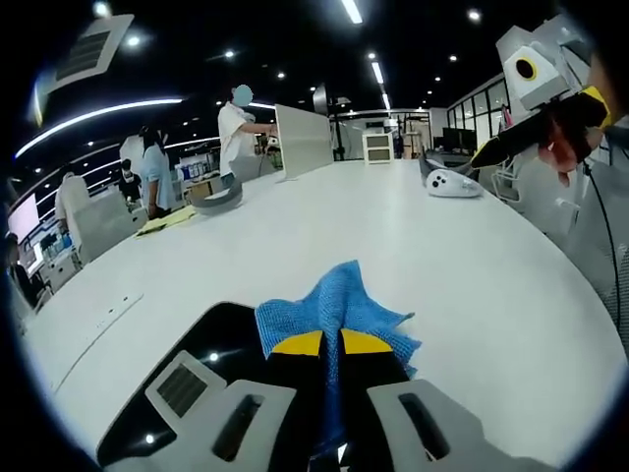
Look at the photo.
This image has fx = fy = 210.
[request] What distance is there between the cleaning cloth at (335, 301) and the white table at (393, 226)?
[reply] roughly 7.6in
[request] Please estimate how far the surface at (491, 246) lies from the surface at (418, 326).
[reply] roughly 6.7in
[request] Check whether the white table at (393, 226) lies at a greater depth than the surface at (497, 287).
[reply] yes
